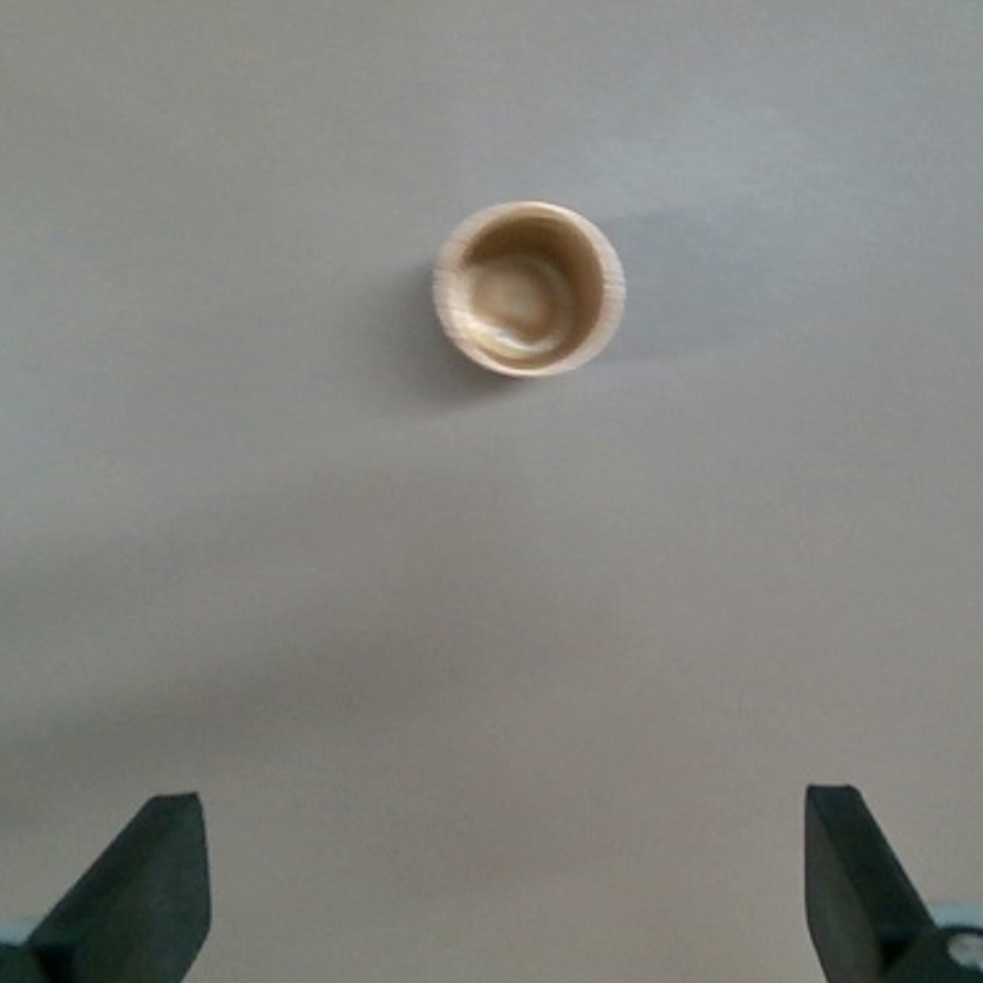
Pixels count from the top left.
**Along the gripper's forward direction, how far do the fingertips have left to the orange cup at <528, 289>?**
16.5 inches

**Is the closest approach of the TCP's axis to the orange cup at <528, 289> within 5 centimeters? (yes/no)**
No

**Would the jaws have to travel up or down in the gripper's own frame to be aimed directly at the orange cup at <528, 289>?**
Up

